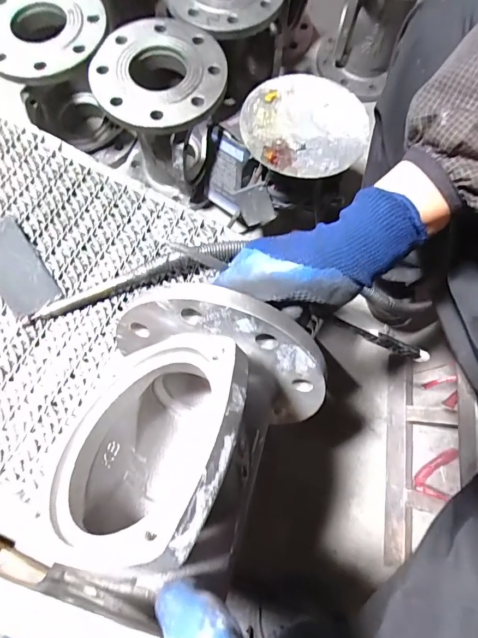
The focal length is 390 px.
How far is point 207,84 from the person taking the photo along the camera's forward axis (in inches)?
21.72

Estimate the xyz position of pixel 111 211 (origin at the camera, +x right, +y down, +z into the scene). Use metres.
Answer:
(-0.170, -0.143, 0.516)

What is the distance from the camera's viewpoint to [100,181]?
52.7 centimetres

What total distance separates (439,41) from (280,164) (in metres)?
0.216

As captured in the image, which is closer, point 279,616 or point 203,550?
point 203,550

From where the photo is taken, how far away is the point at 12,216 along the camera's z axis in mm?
505

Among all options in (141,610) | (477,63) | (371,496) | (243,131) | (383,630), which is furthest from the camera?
(371,496)

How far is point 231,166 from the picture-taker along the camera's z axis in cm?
62.5

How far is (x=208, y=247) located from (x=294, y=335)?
0.701 ft

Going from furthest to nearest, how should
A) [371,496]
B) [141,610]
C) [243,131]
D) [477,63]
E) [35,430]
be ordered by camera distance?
[371,496] > [243,131] > [35,430] > [477,63] > [141,610]

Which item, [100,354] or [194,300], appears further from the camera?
[100,354]

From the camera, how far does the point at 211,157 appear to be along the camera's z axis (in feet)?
2.164

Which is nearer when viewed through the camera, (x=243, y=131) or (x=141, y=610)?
(x=141, y=610)

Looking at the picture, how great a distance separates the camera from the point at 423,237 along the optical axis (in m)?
0.272

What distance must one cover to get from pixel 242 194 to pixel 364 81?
1.502 feet

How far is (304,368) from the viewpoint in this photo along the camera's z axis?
0.316 m

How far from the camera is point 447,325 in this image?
43.2 cm

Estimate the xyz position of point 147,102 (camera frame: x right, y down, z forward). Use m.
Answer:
(-0.125, -0.296, 0.533)

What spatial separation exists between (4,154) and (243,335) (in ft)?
1.541

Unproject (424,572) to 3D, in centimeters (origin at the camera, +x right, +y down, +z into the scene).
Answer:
(14.7, 20.1, 30.8)

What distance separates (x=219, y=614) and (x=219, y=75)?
62.0cm

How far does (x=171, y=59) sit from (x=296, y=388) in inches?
20.21

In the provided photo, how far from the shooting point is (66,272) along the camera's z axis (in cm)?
49.3
